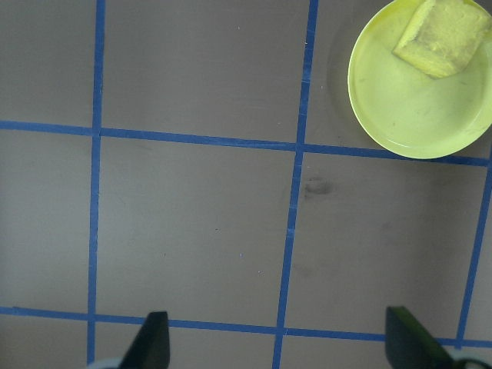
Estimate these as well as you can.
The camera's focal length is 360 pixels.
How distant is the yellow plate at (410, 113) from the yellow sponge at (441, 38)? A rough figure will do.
Approximately 9 cm.
